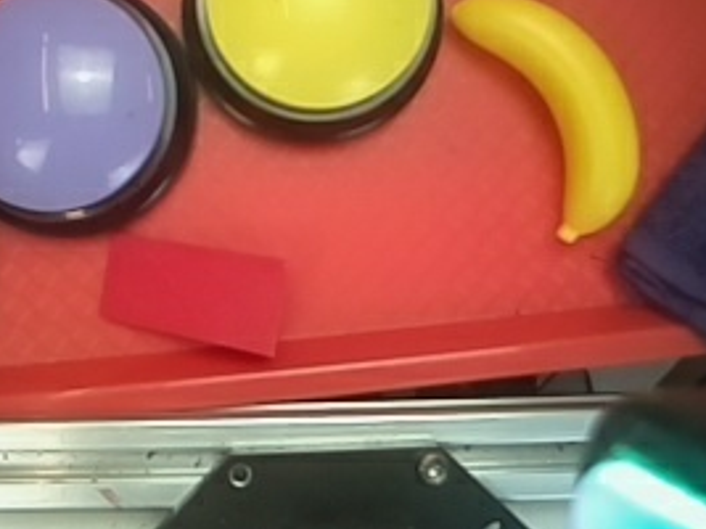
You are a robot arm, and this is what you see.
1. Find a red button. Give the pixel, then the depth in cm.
Not in view.
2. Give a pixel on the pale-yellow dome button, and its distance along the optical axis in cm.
<315, 6>, 27.6 cm
